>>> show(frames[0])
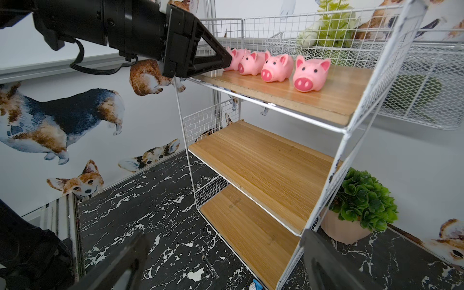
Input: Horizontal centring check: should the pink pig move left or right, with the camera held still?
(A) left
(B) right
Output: (A) left
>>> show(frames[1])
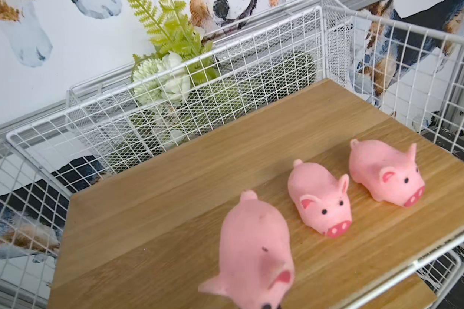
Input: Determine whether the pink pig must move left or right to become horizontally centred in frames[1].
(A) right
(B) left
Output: (B) left
